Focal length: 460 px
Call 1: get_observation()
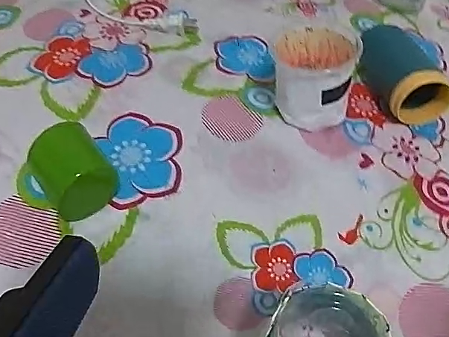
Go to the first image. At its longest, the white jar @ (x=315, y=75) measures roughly 9.6cm.
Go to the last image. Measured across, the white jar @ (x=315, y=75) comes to 6.4cm.
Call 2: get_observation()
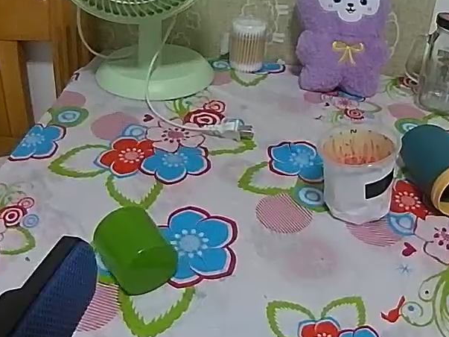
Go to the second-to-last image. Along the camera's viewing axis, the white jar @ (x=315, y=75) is 35.8cm out.
